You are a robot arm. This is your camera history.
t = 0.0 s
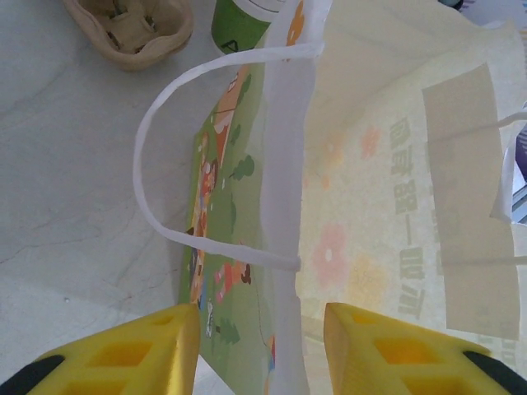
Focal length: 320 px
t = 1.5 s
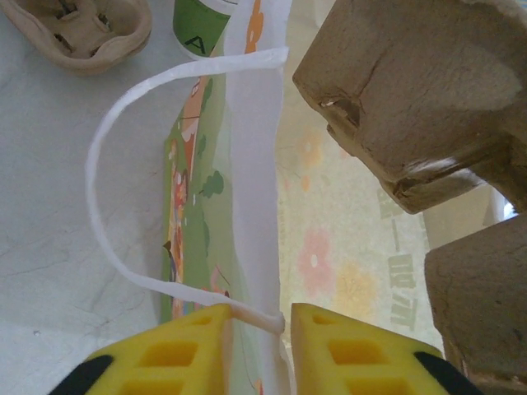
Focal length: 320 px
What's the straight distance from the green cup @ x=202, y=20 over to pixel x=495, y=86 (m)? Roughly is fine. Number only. 0.29
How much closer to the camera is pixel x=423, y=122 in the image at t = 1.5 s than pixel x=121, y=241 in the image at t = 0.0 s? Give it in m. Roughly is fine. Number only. 0.23
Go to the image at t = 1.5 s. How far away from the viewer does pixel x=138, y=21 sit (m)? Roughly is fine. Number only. 0.30
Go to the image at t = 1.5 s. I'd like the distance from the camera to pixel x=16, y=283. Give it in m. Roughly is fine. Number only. 0.27
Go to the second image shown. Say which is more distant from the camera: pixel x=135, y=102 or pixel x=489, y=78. pixel x=135, y=102
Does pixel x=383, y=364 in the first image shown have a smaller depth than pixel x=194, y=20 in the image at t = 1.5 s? Yes.
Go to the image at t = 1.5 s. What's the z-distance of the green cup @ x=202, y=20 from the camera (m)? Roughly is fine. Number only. 0.30
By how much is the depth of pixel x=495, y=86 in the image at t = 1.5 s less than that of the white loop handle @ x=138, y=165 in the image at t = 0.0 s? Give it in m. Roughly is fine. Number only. 0.25
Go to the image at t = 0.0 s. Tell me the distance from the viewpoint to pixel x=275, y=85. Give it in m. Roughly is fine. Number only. 0.13
